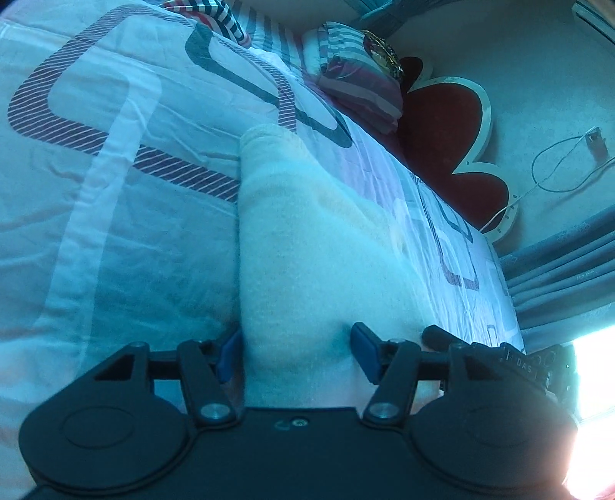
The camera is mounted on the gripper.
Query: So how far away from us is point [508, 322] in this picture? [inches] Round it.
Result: 28 inches
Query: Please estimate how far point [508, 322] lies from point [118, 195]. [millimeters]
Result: 974 millimeters
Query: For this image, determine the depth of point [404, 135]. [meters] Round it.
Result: 1.42 meters
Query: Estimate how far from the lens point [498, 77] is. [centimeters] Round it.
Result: 107 centimeters
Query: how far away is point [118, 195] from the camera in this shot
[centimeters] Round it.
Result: 13 centimeters
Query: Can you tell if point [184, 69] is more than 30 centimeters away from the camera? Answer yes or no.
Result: No
